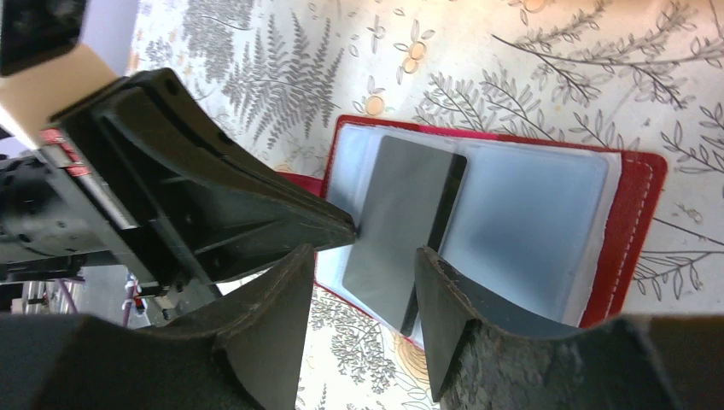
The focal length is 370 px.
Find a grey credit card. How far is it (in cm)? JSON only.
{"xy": [418, 171], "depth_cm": 17.1}
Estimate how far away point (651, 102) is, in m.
0.123
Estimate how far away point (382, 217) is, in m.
0.184
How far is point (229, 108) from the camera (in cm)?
32.4
